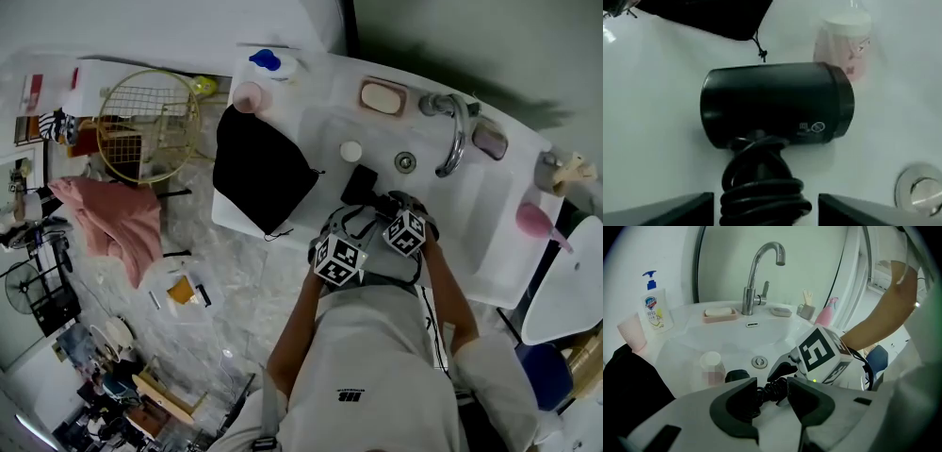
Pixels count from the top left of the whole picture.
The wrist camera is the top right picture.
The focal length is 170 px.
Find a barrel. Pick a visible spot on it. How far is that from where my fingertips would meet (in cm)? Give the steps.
Where the fingertips would meet: at (747, 191), depth ≈ 10.7 cm
Barrel: at (777, 104), depth ≈ 12.6 cm
Ahead = object depth - fingertip depth = 12.6 - 10.7 = 1.9 cm
Right of the fingertips ≈ 2.1 cm
Down from the fingertips ≈ -5.8 cm
Straight-line distance = √(ahead² + right² + down²) = √(1.9² + 2.1² + (-5.8)²) = 6.5 cm
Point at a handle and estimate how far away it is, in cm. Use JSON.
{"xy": [759, 212], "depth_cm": 8.2}
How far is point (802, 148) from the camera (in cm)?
16.2
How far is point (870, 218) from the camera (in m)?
0.062
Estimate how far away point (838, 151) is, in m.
0.154
